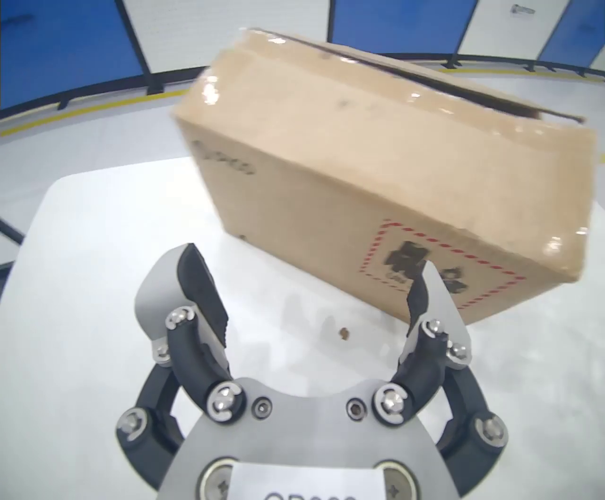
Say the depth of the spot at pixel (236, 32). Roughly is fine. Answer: 160cm
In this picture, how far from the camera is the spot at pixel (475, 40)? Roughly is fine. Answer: 208cm
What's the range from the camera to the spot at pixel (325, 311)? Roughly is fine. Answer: 27cm
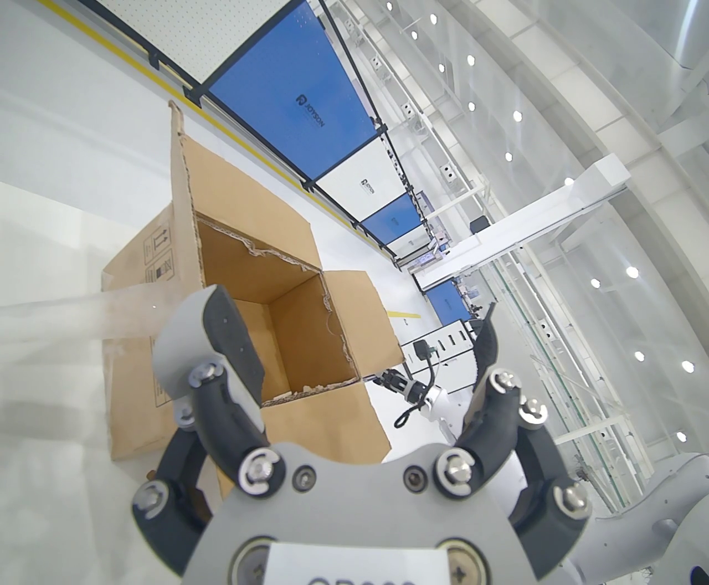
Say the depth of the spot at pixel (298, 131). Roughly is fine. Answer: 245cm
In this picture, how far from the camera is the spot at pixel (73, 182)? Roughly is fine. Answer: 88cm
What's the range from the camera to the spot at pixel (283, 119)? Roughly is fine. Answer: 230cm
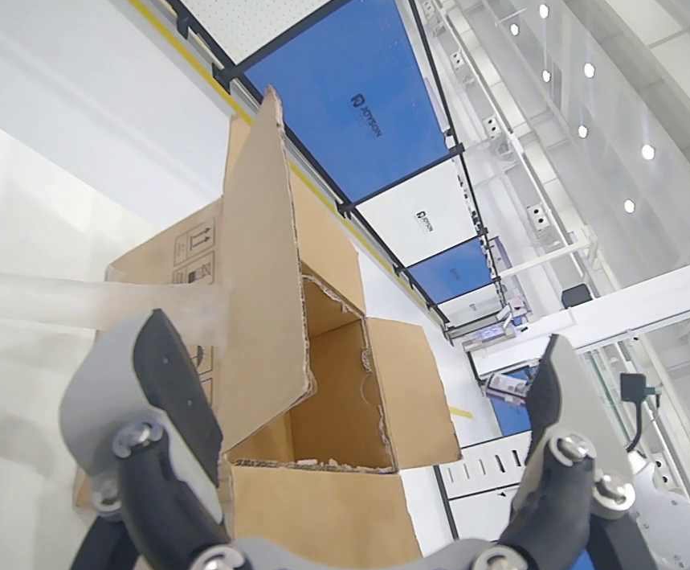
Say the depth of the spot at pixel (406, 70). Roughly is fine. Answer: 243cm
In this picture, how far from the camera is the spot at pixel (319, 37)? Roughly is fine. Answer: 221cm
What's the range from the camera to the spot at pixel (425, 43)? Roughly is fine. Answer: 229cm
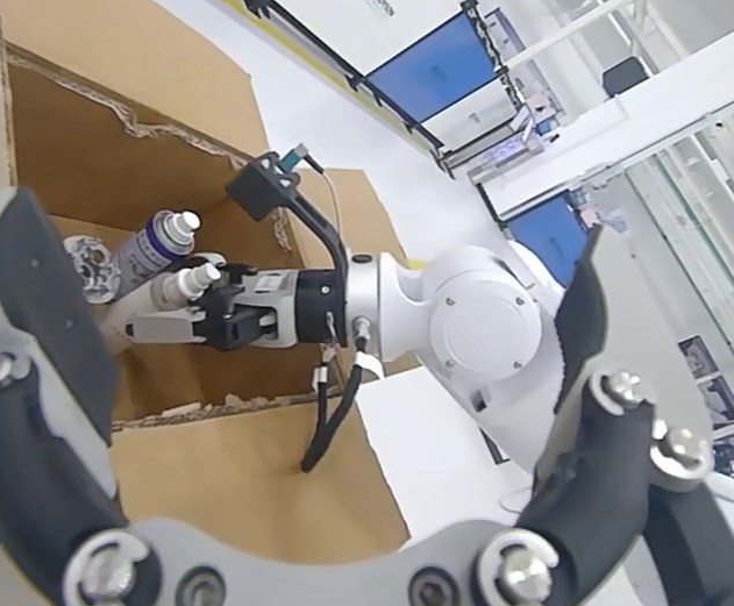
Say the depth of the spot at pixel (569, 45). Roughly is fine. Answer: 603cm
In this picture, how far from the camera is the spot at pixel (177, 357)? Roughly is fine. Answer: 54cm
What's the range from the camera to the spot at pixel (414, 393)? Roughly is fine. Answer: 272cm
